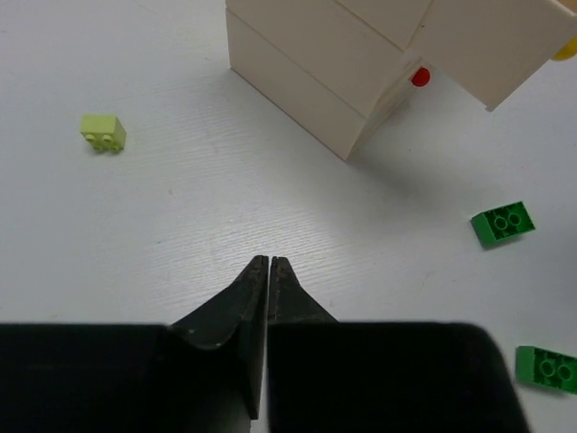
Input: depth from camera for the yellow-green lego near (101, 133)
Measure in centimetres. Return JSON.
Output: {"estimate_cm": 35.0}
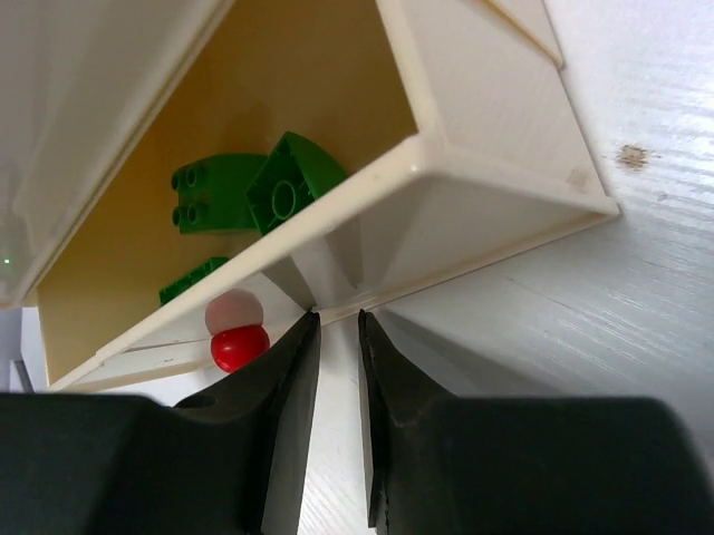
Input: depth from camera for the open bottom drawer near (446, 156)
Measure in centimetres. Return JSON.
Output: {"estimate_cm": 5.3}
